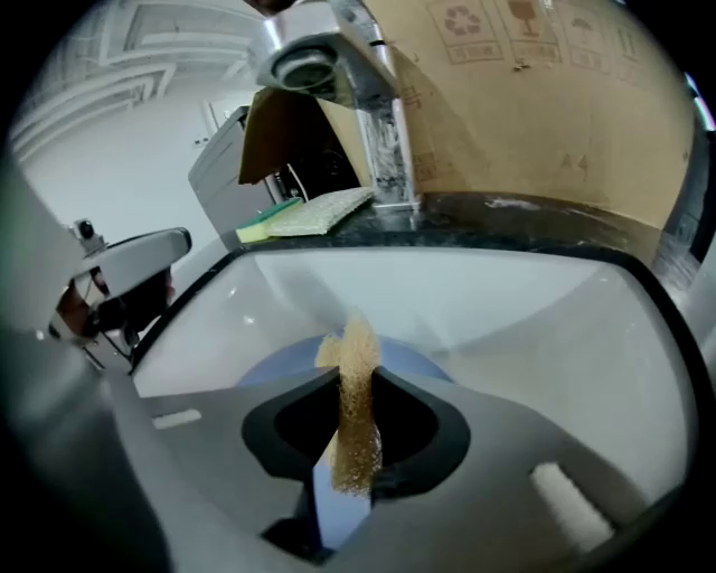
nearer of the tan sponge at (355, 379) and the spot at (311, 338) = tan sponge at (355, 379)
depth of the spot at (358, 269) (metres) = 0.166
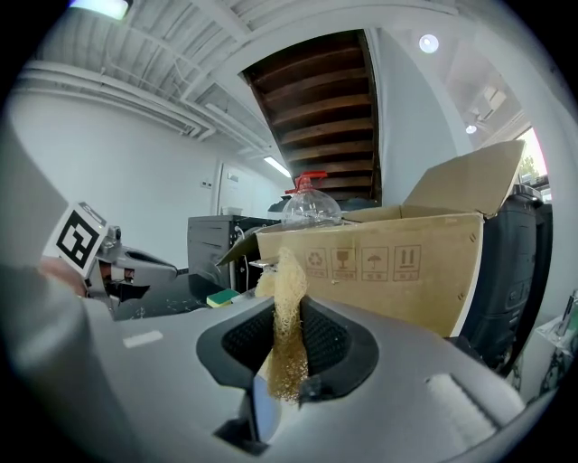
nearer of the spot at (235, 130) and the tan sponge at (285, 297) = tan sponge at (285, 297)
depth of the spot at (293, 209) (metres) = 0.485
